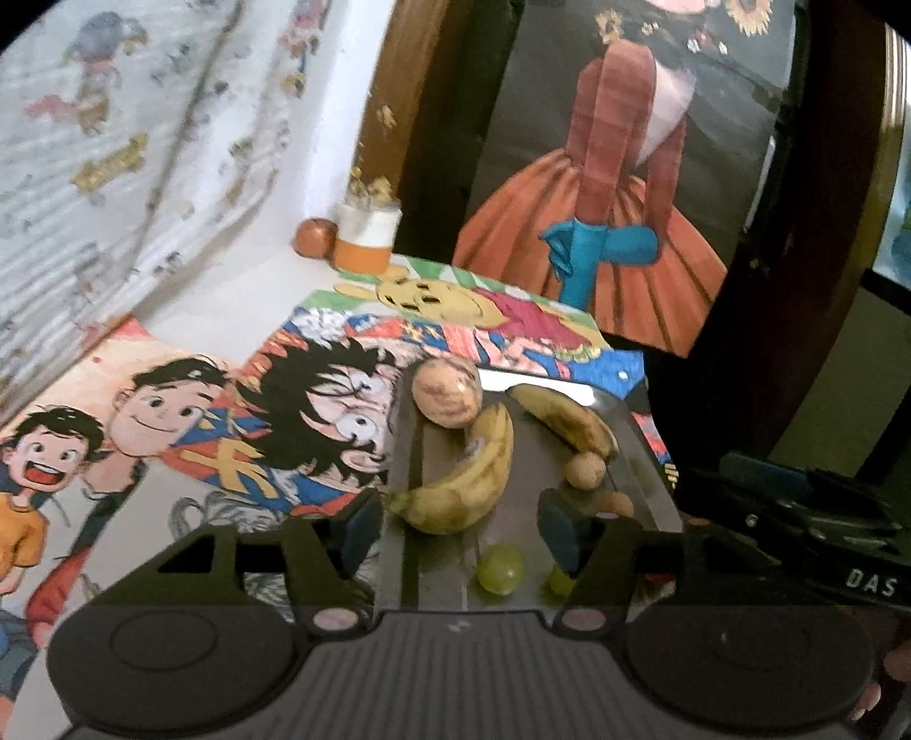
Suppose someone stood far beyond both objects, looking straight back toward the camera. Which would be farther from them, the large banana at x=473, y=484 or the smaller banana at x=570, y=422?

the large banana

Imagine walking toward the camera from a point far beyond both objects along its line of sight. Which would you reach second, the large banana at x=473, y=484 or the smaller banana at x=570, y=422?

the large banana

